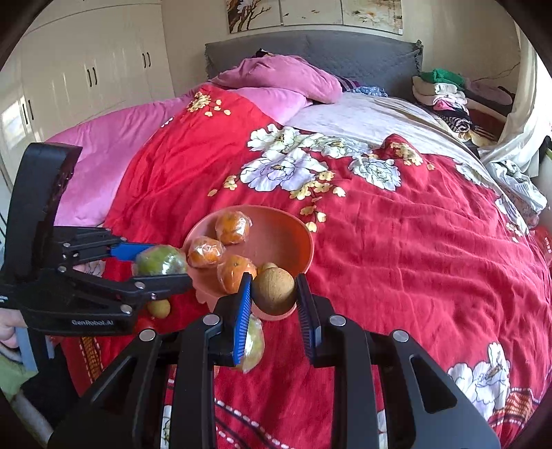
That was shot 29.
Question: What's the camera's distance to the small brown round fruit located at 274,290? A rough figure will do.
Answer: 0.11 meters

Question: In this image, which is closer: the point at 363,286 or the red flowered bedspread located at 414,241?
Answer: the point at 363,286

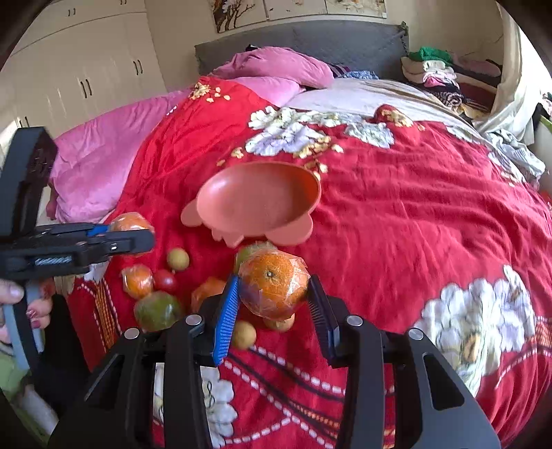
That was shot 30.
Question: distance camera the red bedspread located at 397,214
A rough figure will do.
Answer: 0.21 meters

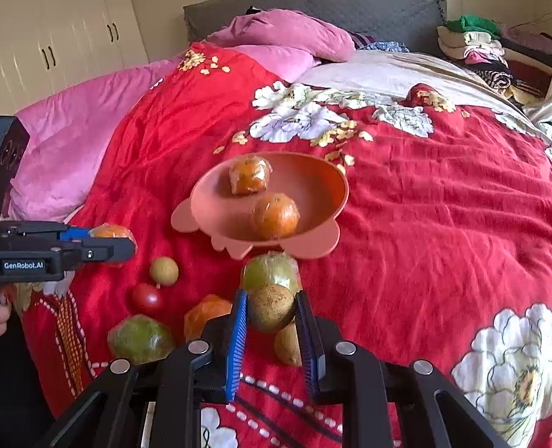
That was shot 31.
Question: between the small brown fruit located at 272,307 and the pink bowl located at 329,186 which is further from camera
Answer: the pink bowl

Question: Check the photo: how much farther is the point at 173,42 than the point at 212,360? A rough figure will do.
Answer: 1.92 meters

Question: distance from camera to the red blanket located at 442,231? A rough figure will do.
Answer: 0.19 meters

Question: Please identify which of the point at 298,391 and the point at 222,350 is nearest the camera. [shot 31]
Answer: the point at 222,350

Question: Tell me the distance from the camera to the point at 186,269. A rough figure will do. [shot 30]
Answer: 0.21 meters

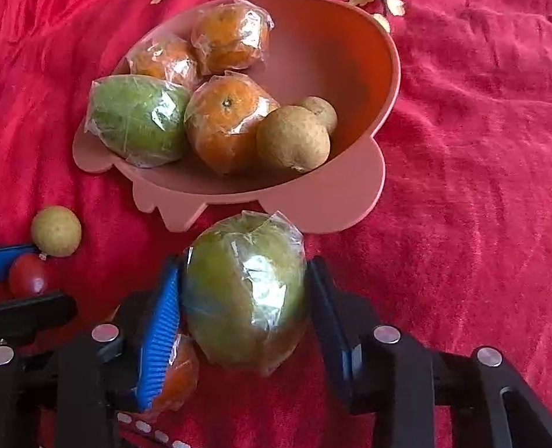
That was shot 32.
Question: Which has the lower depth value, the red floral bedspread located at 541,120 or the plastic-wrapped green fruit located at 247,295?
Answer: the plastic-wrapped green fruit

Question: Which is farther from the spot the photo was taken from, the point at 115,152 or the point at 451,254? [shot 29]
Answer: the point at 115,152

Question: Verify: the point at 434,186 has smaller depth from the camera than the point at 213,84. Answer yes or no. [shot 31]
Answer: yes

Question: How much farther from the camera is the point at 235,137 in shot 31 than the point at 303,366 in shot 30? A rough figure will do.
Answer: 0.23 meters

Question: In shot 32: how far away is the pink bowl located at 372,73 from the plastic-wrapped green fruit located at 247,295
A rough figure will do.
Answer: 0.11 meters

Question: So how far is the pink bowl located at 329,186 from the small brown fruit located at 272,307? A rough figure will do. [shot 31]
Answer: 0.17 meters

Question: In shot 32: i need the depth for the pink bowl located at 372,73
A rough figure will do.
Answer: 0.15 meters

